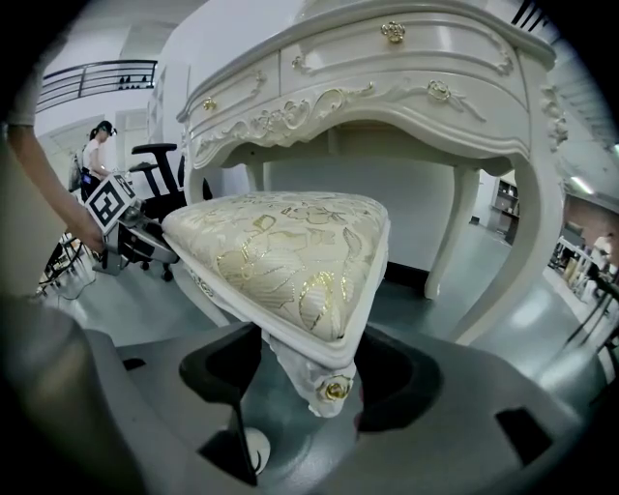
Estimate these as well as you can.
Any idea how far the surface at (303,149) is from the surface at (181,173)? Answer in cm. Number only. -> 97.0
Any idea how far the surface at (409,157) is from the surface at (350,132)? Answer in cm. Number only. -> 21.5
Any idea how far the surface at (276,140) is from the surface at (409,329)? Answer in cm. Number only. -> 67.2
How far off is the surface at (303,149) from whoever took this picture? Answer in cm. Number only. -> 53.9
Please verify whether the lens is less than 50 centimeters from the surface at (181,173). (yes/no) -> no
